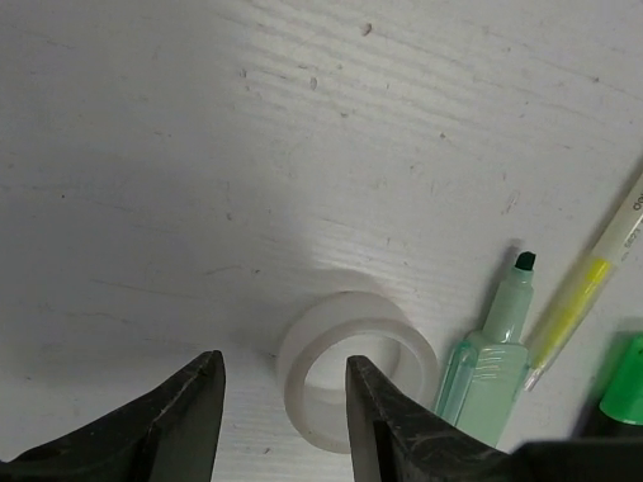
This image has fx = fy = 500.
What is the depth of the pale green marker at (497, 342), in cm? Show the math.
True span ≈ 2.2 cm
Edges: (472, 332), (528, 356)
Apparent span = √((528 - 472)² + (356 - 332)²) = 61 px
Distance from the camera = focal length · true span / apparent span = 500 · 2.2 / 61 = 18.0 cm
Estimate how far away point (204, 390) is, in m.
0.13
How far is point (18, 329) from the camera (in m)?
0.14
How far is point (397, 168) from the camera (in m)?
0.14
